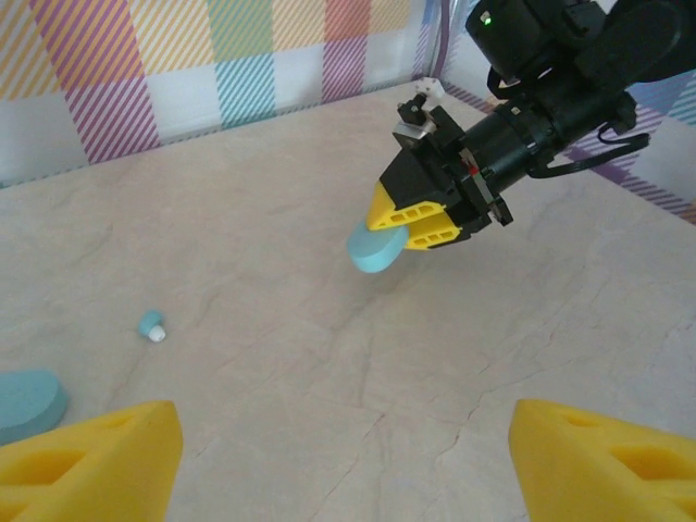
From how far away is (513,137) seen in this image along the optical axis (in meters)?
0.312

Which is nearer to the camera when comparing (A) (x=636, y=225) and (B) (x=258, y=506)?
(B) (x=258, y=506)

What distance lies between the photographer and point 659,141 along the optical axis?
1.906 feet

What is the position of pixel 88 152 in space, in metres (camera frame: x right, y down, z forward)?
(-0.296, -0.128, 0.495)

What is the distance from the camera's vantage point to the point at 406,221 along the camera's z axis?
34.1cm

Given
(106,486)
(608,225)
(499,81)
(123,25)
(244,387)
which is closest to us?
(106,486)

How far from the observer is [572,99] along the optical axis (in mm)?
301

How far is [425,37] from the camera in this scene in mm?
754

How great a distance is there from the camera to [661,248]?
481 mm

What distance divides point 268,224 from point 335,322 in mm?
140

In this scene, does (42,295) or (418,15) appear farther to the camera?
(418,15)

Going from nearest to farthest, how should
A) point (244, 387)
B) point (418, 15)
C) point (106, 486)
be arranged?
point (106, 486) < point (244, 387) < point (418, 15)

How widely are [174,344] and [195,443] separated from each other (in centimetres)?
8.3

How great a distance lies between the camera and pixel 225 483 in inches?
10.49

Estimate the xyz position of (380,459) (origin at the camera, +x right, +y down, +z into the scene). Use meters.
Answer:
(0.026, 0.133, 0.286)

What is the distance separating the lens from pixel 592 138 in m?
0.647

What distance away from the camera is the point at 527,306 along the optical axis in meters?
0.397

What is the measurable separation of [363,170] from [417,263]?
16.8 cm

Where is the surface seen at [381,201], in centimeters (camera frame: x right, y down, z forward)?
(3.1, -4.8, 34.1)

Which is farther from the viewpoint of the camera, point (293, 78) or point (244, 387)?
point (293, 78)

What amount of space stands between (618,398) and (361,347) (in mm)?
208

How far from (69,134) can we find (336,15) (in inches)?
15.30

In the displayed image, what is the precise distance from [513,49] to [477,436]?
28.3 cm
